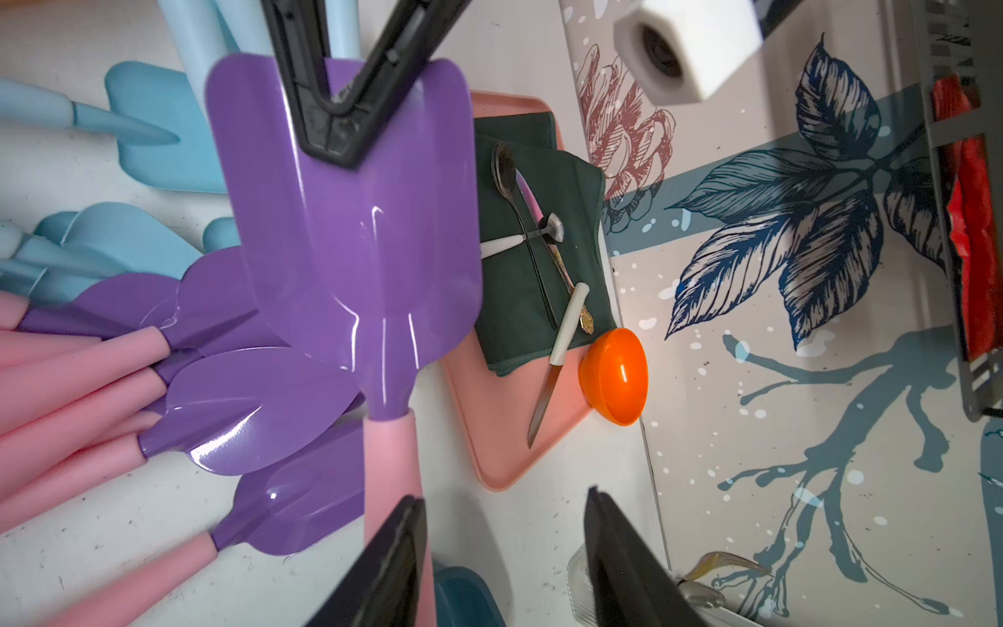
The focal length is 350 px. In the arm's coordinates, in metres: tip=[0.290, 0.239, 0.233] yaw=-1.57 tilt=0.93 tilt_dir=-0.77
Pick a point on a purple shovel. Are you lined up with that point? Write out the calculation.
Purple shovel: at (352, 245)
Going straight down, the gripper lands at: (315, 424)
Offset right in the image: about -0.030 m (measured parallel to the ground, though from here the point appears right of the landing spot)
Offset up in the image: about 0.073 m
Image right, in the arm's axes = (cos(yaw), sin(yaw)) = (cos(-1.57), sin(-1.57)) = (0.001, -1.000)
Image up, in the arm's axes = (-sin(yaw), cos(yaw)) = (1.000, 0.001)
Move = offset right * image right + offset up * image up = -0.030 * (0.001, -1.000) + 0.073 * (1.000, 0.001) = (0.073, 0.030) m
Goal = tip + move = (0.290, 0.239) + (0.073, 0.030) = (0.363, 0.269) m
Length of the move = sqrt(0.073^2 + 0.030^2) = 0.079 m
Lined up (within 0.02 m)? 0.079 >= 0.02, so no
